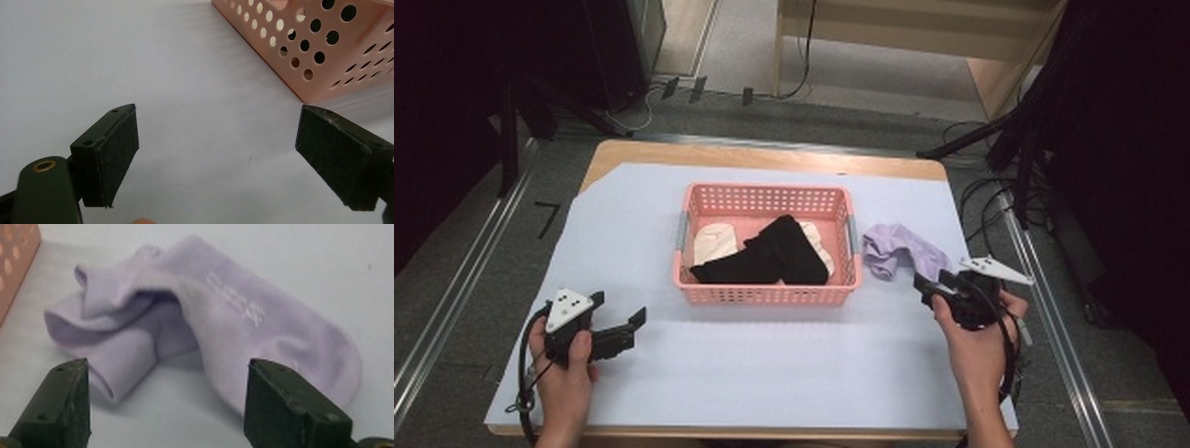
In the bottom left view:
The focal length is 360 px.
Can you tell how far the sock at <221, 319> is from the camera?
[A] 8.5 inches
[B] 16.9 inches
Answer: [A]
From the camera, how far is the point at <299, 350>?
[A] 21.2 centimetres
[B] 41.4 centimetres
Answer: [A]
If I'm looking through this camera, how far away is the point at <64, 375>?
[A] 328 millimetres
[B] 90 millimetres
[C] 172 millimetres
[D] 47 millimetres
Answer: [B]
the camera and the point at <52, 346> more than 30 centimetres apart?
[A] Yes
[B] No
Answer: [B]
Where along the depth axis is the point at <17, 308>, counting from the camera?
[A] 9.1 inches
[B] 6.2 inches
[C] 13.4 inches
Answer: [A]
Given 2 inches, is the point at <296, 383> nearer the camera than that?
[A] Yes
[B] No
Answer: [B]
